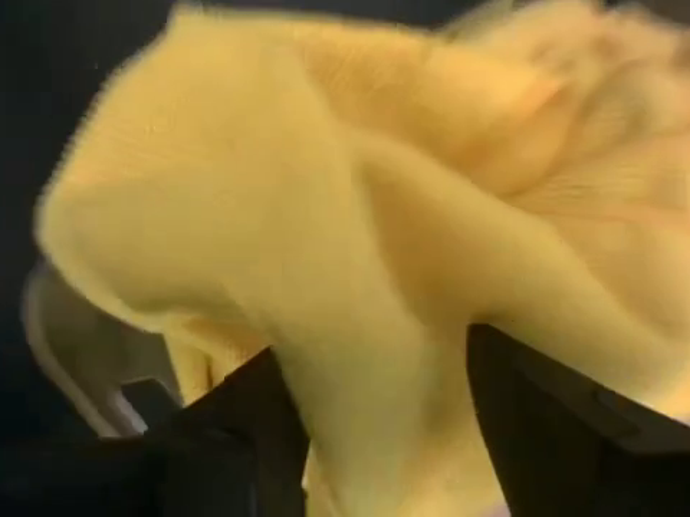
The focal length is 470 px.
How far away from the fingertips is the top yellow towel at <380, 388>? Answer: approximately 14 mm
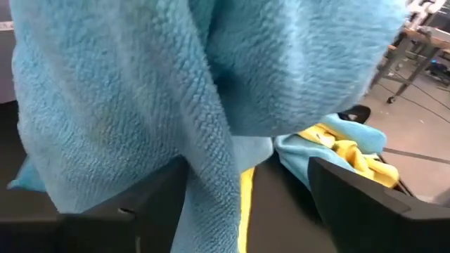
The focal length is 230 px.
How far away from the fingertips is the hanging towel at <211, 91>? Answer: approximately 44 mm
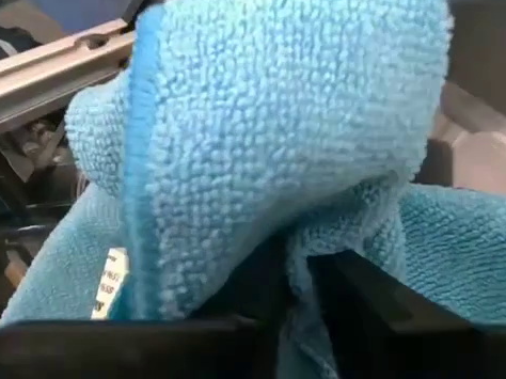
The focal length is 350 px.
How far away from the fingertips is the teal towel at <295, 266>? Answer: approximately 27 mm
